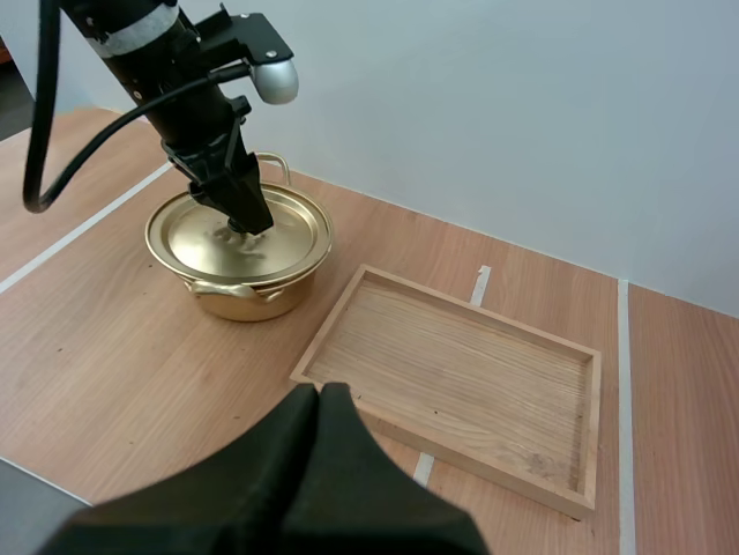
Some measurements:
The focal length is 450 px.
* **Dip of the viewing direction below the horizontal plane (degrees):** 46
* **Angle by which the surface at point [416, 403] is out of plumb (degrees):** 90
